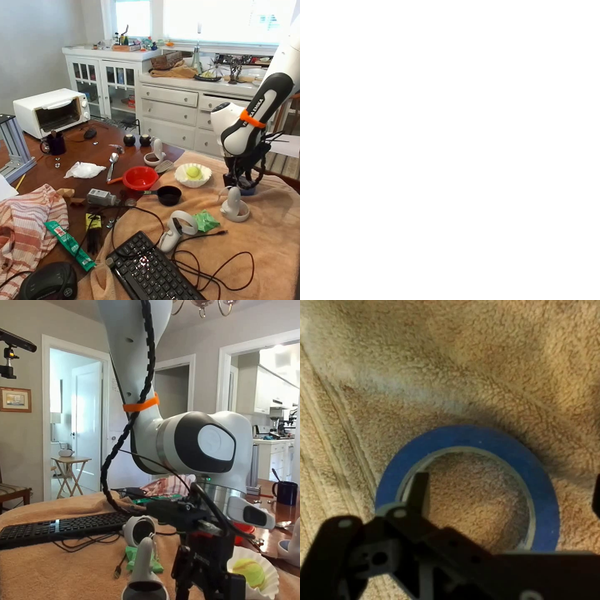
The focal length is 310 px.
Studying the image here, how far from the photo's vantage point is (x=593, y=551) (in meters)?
0.177

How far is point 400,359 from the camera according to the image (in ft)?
0.653

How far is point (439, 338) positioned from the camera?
19.7 centimetres

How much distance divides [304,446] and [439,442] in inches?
4.37

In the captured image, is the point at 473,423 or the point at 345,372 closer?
the point at 473,423

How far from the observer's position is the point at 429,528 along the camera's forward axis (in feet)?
0.346

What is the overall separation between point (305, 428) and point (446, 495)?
11.4 centimetres

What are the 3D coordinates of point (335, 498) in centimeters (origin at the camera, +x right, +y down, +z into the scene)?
(-8.1, 3.5, 21.7)

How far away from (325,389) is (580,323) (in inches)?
6.80

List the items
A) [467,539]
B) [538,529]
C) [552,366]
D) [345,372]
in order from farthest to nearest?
[345,372] > [552,366] > [538,529] > [467,539]

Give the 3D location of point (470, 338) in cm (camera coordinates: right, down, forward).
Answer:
(1.3, -7.1, 19.4)

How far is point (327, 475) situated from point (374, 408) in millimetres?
60

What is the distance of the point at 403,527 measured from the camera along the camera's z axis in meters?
0.106

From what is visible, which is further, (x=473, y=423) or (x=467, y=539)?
(x=473, y=423)

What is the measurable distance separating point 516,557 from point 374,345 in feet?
0.543

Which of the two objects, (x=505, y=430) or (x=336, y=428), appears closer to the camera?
(x=505, y=430)

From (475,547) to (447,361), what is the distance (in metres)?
0.133

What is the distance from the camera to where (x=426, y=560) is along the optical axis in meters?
0.093

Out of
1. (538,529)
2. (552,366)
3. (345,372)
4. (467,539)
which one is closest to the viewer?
(467,539)

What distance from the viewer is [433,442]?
0.176 m

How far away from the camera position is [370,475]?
212mm

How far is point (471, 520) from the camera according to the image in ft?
0.641

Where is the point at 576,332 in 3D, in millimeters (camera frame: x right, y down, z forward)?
(75, -70, 181)
